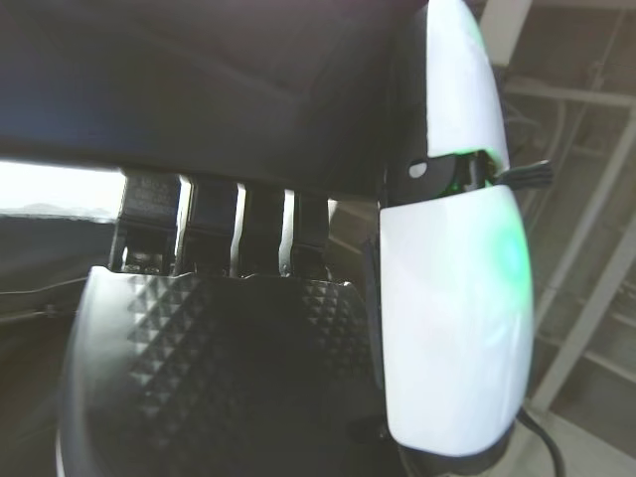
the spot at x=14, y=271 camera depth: 48.3 cm.
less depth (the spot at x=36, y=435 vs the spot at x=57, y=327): The spot at x=36, y=435.
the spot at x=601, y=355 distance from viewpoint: 212.2 cm.
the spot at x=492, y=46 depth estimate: 159.0 cm.
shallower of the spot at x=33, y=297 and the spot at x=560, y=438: The spot at x=33, y=297.
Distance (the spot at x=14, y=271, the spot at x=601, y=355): 286.9 cm.
